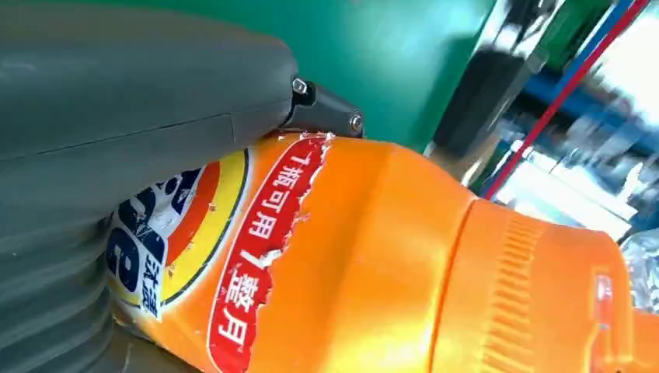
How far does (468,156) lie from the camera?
2.427ft

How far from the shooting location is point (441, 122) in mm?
735
